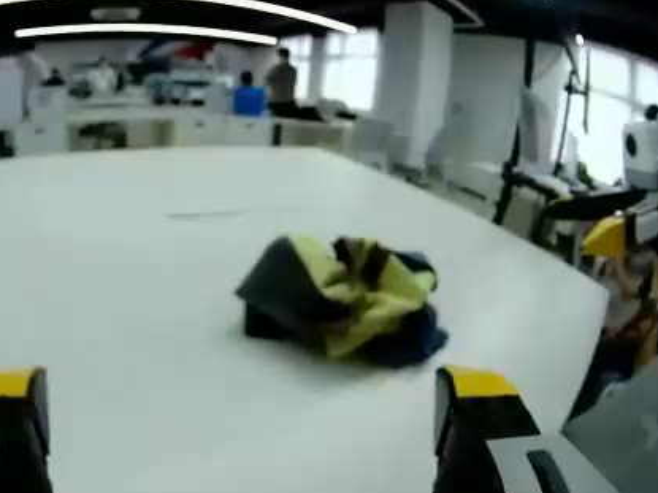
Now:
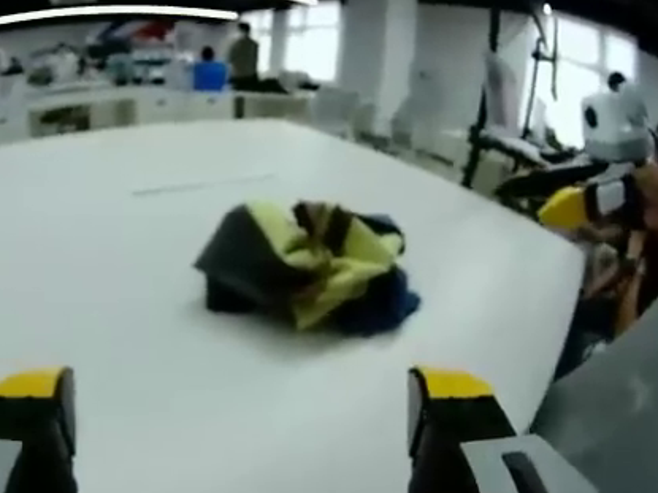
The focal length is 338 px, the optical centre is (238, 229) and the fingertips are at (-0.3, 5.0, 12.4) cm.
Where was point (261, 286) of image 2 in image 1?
[298, 315]
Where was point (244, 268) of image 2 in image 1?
[284, 298]
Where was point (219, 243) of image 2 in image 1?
[261, 273]
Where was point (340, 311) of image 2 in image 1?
[371, 343]
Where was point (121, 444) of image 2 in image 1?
[147, 458]
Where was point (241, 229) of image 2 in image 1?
[283, 261]
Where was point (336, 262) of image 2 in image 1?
[371, 296]
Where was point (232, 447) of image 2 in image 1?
[259, 468]
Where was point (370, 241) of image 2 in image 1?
[405, 278]
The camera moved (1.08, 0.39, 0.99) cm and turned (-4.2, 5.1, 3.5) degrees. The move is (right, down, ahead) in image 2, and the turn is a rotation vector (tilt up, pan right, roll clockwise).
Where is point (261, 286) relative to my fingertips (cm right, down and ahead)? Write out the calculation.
In image 1: (298, 315)
Lens distortion: too large to triangulate
Depth by eye ≈ 26.7 cm
Right of the camera = (x - centre x) * depth / focal length = (261 - 238) * 26.7 / 338 = 1.8 cm
Down from the camera = (y - centre y) * depth / focal length = (286 - 229) * 26.7 / 338 = 4.5 cm
Offset = (right, down, depth) - fingertips = (1.8, 4.5, 26.7) - (-0.3, 5.0, 12.4) = (2.1, -0.5, 14.3) cm
Would closing now pinch that exact spot? no
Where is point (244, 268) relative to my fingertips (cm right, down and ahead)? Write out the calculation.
In image 1: (284, 298)
Lens distortion: small
Without the rotation = (284, 298) rotated by (4.2, -5.1, -3.5) degrees = (257, 270)
Disparity in x = 257 - 244 = 13 px
Pixels from centre = 257 - 238 = 19 px
Depth = (focal length * move right - pixels from centre * move ahead) / disparity = (338 * 1.08 - 19 * 0.99) / 13 = (365.04 - 18.81) / 13 = 346.23 / 13 = 26.6 cm
Right of the camera = (x - centre x) * depth / focal length = (244 - 238) * 26.6 / 338 = 0.5 cm
Down from the camera = (y - centre y) * depth / focal length = (268 - 229) * 26.6 / 338 = 3.1 cm
Offset = (right, down, depth) - fingertips = (0.5, 3.1, 26.6) - (-0.3, 5.0, 12.4) = (0.8, -1.9, 14.2) cm
Would closing now pinch that exact spot? no
